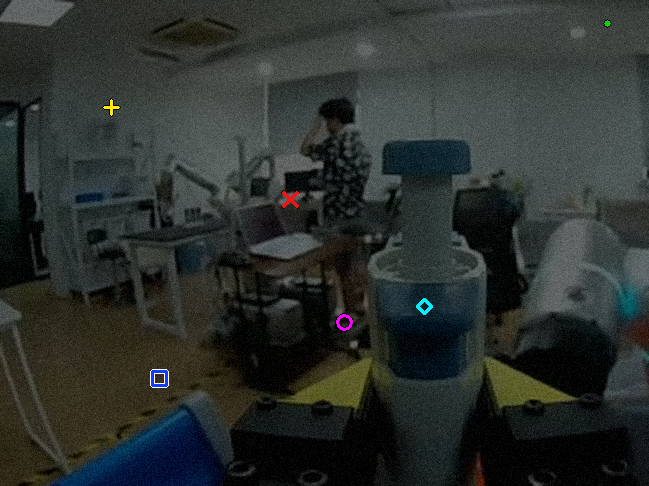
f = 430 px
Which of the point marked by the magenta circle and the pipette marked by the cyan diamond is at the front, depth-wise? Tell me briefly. The pipette marked by the cyan diamond is the nearer one.
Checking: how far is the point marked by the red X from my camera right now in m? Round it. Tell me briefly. About 5.8 m from the camera.
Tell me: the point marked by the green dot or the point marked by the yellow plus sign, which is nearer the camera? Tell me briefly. The point marked by the green dot is the nearer one.
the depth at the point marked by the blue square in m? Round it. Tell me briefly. Roughly 2.4 m from the viewpoint.
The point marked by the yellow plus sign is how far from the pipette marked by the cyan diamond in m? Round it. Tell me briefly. I get 5.2 m.
